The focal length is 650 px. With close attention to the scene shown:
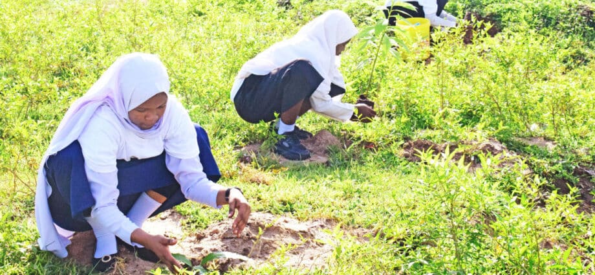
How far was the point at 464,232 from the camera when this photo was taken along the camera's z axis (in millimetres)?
2645

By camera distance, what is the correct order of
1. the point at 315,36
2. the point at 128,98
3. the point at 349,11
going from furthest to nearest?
the point at 349,11
the point at 315,36
the point at 128,98

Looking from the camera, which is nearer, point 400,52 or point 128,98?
point 128,98

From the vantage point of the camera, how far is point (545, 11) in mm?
7785

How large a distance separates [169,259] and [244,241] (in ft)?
2.07

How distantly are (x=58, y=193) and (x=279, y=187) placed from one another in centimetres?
142

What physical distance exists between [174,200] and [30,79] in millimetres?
2509

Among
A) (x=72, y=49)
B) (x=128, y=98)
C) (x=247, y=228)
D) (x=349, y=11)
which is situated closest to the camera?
(x=128, y=98)

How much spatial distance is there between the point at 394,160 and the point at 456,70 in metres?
1.57

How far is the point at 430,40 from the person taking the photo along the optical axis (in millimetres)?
7285

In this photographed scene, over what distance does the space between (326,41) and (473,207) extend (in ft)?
7.67

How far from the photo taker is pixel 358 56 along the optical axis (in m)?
5.71

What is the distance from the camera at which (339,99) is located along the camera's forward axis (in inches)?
192

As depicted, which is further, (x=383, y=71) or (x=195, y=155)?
(x=383, y=71)

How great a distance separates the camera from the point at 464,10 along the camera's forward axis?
8.14 m

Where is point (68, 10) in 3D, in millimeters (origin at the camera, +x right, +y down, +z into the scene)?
(-2398, -1326, 6754)

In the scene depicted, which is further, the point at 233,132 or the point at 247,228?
the point at 233,132

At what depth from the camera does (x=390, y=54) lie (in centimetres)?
550

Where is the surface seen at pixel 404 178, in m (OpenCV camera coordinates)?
(0.67, 0.26, 4.07)

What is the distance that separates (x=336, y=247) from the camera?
2.59 metres

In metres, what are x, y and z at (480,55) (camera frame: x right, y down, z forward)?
(1.84, -0.83, 6.50)

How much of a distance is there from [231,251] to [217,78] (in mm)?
2211

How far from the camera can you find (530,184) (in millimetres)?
4141
